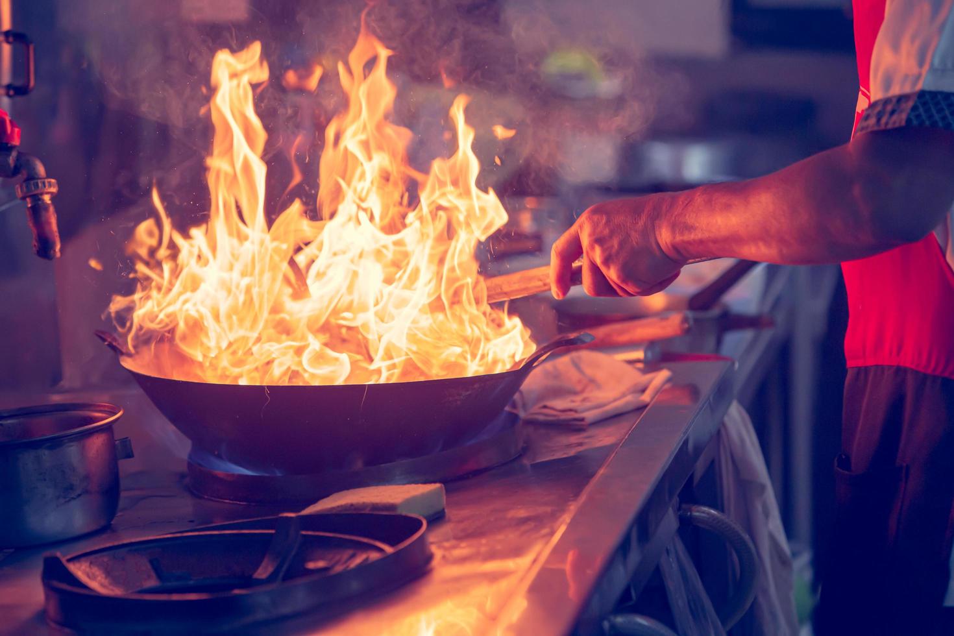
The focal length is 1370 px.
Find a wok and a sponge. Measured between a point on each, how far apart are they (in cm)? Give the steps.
Wok: pixel (333, 416), depth ≈ 119.1 cm
Sponge: pixel (387, 501), depth ≈ 111.3 cm
Difference in the image plane ≈ 8.2 cm
Depth difference = 119.1 − 111.3 = 7.8 cm
Total distance = √(difference in the image plane² + depth difference²) = √(8.2² + 7.8²) = 11.3 cm
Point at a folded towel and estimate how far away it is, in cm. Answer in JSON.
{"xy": [586, 390], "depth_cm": 152.6}
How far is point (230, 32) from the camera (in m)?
1.71
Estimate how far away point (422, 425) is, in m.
1.22
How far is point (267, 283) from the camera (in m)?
1.48
